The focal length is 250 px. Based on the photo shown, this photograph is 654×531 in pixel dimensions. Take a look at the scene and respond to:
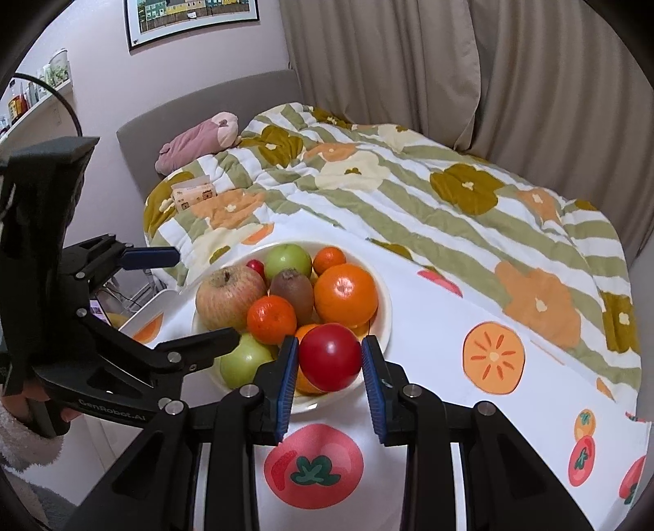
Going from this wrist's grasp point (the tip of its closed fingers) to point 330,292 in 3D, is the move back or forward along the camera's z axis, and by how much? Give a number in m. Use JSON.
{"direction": "forward", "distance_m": 0.093}

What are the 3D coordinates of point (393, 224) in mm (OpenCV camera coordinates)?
(181, -147, 654)

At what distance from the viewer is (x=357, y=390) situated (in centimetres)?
20.8

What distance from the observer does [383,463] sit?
0.162 meters

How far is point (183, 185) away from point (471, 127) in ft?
3.638

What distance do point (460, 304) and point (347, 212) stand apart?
1.644ft

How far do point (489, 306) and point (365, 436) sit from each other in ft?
1.353

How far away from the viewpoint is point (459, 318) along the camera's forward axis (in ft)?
0.805

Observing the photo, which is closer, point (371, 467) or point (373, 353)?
point (373, 353)

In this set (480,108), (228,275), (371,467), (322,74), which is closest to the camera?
(371,467)

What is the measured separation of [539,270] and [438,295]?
46.3cm

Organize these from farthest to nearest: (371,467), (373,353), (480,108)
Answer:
(480,108) → (371,467) → (373,353)

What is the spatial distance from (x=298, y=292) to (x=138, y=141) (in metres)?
1.144

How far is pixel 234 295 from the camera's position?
0.682 ft

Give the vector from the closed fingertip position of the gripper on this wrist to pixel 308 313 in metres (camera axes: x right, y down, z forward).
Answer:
(-0.018, -0.006, 0.090)

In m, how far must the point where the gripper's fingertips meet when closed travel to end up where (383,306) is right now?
0.111

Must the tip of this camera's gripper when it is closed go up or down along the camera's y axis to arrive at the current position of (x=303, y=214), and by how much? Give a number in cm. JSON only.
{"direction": "up", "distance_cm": 14.5}

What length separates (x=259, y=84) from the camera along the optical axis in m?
1.011

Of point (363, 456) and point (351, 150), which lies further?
point (351, 150)

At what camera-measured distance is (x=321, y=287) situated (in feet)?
0.745

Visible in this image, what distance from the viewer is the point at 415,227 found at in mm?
638

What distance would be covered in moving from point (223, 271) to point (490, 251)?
1.969ft

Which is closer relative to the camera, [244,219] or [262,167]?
[244,219]

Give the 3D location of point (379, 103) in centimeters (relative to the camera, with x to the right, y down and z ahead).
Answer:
(27.0, -91.9, 105.4)

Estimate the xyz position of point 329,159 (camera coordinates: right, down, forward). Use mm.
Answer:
(9, -460, 885)

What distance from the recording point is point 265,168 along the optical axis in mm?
879

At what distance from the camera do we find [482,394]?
0.187 meters
